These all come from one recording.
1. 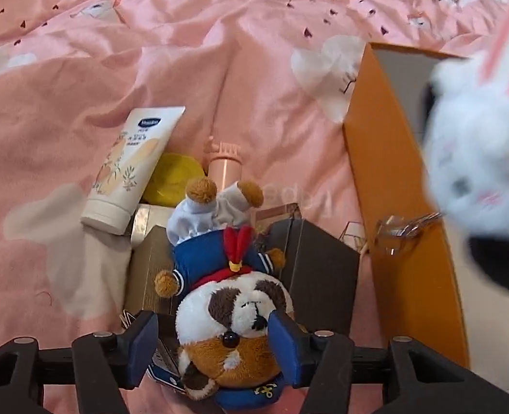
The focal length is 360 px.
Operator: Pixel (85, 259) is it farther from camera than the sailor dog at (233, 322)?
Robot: yes
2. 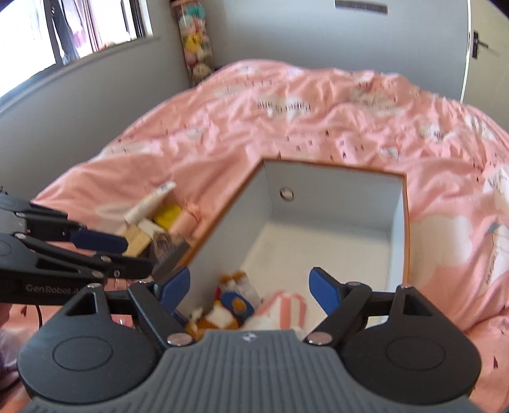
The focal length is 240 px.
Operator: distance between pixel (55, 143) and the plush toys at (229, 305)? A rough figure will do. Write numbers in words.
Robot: one hundred fifty-nine centimetres
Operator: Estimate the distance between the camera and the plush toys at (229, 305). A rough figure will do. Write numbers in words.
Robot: twenty-six centimetres
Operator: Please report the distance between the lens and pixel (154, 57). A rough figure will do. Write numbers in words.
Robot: one hundred sixty-two centimetres
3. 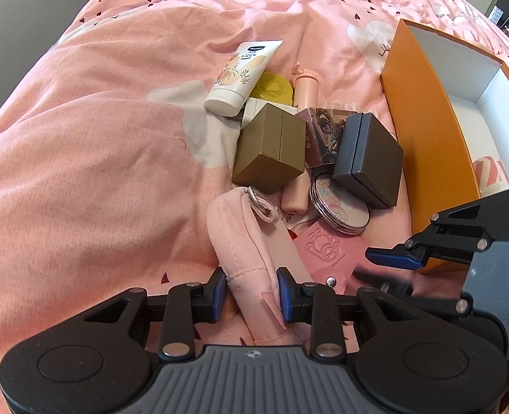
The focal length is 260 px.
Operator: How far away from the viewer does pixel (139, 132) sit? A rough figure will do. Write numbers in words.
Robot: sixteen centimetres
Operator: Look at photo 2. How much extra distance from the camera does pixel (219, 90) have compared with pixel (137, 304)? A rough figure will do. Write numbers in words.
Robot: eighty-two centimetres
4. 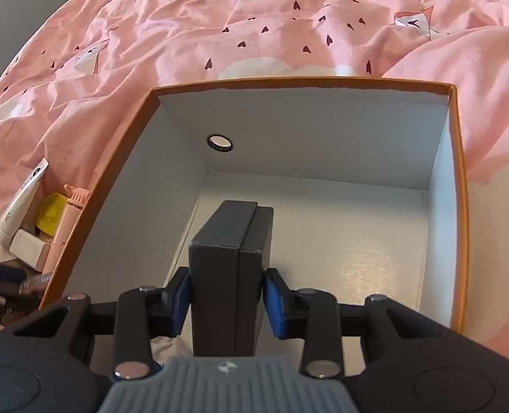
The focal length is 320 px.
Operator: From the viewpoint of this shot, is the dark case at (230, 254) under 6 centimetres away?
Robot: no
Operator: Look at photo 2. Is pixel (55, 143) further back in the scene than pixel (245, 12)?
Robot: no
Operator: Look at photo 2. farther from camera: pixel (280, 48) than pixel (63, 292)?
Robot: yes
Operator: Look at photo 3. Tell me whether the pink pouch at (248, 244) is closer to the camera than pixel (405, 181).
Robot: yes
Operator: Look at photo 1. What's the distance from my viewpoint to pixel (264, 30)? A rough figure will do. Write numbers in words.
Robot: forty centimetres
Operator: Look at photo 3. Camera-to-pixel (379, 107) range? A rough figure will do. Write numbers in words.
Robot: thirty-one centimetres
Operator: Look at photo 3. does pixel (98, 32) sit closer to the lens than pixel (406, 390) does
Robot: no
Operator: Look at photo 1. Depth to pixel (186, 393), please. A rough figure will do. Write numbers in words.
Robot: seventeen centimetres
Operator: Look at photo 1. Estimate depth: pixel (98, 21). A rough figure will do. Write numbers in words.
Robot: thirty-nine centimetres
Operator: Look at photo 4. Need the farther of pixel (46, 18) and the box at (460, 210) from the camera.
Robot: pixel (46, 18)
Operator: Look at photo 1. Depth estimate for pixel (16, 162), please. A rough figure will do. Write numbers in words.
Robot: twenty-three centimetres
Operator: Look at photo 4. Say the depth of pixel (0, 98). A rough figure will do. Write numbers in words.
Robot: forty-six centimetres
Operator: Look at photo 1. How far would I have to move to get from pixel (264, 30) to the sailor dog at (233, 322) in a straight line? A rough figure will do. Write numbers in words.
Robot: thirty-five centimetres
